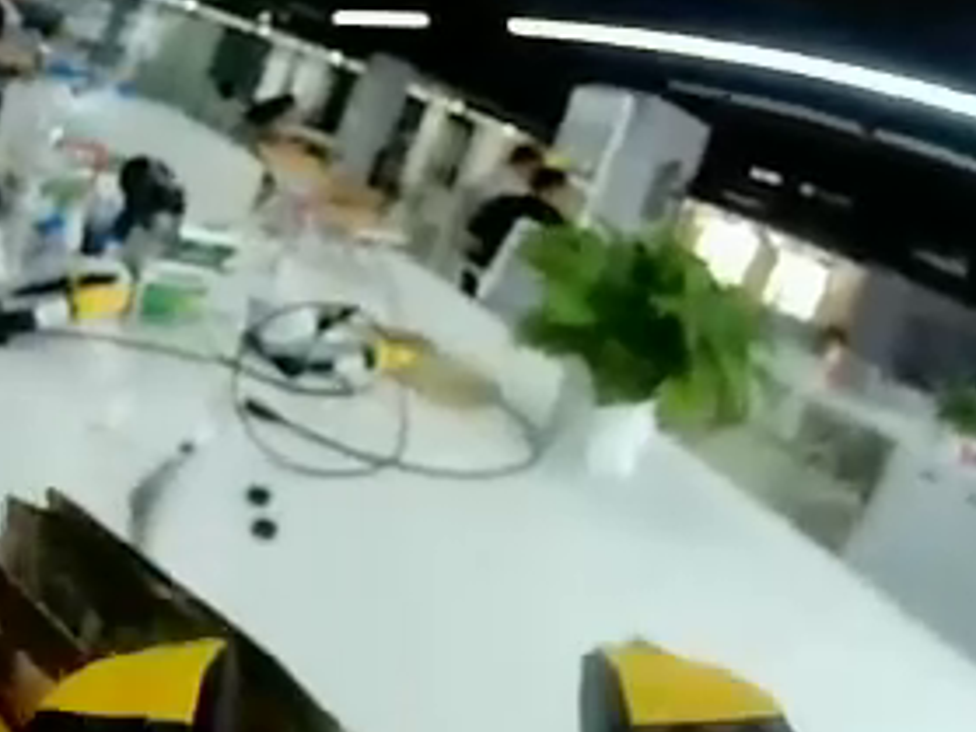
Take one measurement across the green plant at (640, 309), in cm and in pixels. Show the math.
Actual size ~ 20.2 cm
Endpoints: (632, 401), (647, 237)
Size in the image = sqrt((647 - 632)**2 + (401 - 237)**2) = 165 px
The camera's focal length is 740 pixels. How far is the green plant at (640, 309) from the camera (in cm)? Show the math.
Depth = focal length * actual size / size in the image = 740 * 20.2 / 165 = 90.6 cm
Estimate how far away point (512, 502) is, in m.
0.764
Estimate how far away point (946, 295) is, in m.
4.247
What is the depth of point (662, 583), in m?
0.690
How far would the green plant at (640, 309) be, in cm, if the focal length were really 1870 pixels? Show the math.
Depth = focal length * actual size / size in the image = 1870 * 20.2 / 165 = 228.9 cm
